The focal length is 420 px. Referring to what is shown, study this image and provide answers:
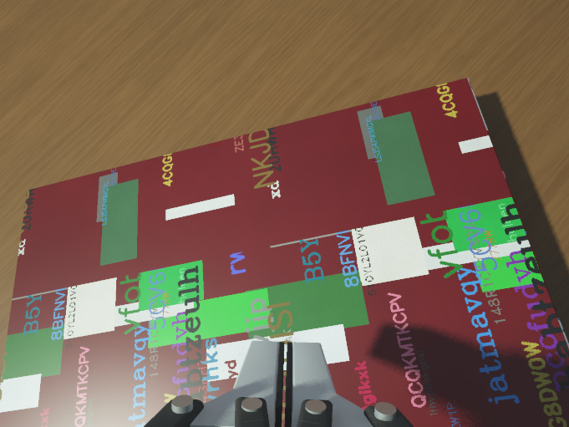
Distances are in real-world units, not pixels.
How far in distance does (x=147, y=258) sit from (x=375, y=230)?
0.11 meters

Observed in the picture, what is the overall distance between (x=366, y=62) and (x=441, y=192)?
10.4 centimetres

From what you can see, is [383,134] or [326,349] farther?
[383,134]

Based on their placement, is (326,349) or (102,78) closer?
(326,349)

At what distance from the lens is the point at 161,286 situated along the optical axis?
20.0cm

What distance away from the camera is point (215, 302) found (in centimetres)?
19.0

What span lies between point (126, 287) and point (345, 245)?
0.350ft

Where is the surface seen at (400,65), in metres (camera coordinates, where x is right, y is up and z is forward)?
(0.066, 0.084, 0.241)

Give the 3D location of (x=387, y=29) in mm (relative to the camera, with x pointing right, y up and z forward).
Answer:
(61, 109, 253)

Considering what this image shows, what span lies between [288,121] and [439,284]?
0.13 metres

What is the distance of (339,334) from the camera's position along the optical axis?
17.1 centimetres

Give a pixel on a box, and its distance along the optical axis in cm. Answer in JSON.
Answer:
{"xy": [292, 259], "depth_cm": 18.8}

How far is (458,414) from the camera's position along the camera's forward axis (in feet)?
0.49

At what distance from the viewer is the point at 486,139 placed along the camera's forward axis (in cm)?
18.6

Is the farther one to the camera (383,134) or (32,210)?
(32,210)

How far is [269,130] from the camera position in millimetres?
217

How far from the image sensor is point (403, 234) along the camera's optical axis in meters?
0.18

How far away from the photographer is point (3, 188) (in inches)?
11.15
